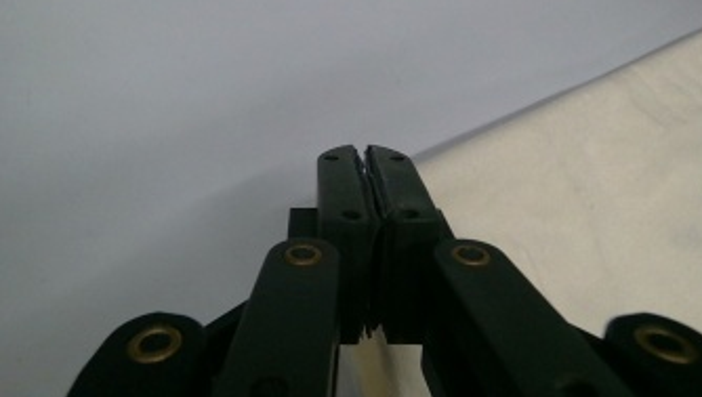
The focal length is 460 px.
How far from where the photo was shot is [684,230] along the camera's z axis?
0.16 meters

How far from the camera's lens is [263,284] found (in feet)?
0.22

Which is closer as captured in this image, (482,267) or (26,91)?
(482,267)

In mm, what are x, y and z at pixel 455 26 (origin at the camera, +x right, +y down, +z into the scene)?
(38, -64, 168)

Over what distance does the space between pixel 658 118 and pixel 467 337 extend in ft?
0.50

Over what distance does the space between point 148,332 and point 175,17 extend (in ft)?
0.40

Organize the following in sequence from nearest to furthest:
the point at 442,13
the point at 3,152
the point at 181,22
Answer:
the point at 3,152
the point at 181,22
the point at 442,13

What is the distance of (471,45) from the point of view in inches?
6.55

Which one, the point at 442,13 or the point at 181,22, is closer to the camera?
the point at 181,22

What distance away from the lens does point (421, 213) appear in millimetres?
87

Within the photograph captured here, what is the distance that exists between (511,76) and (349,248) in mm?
114

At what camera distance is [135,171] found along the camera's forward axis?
0.420 feet

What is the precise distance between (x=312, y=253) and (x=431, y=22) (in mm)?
122

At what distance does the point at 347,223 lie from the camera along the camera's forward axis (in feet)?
0.27

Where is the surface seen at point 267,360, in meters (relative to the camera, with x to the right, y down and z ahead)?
(-0.010, 0.019, 0.054)

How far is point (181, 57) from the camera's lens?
0.14m

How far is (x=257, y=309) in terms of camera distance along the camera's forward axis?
2.46 inches

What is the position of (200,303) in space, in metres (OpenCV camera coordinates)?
(-0.040, 0.028, 0.120)

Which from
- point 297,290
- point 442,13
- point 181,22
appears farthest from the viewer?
point 442,13

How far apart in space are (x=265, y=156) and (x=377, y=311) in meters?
0.07

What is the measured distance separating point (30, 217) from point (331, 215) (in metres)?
0.09

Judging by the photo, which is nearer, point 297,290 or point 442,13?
point 297,290

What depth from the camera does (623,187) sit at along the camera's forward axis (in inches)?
6.18
